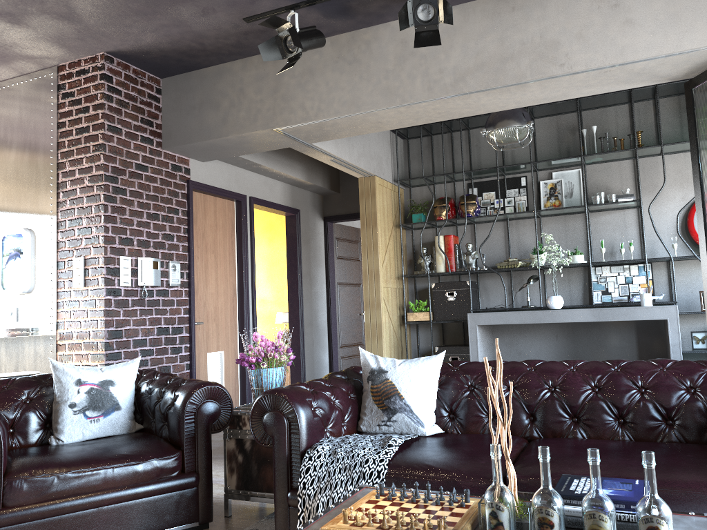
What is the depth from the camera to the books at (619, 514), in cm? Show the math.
Edge pixels: (564, 510), (635, 516)
Actual size parallel to the image plane ≈ 21.9 cm
Size in pixels = √((635 - 564)² + (516 - 510)²) = 71 px
Focal length ≈ 610 px
Distance from the camera = focal length × actual size / size in pixels = 610 × 21.9 / 71 = 188.2 cm
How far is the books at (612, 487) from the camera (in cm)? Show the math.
Edge pixels: (555, 486), (642, 497)
Actual size parallel to the image plane ≈ 27.0 cm
Size in pixels = √((642 - 555)² + (497 - 486)²) = 88 px
Distance from the camera = focal length × actual size / size in pixels = 610 × 27.0 / 88 = 187.2 cm
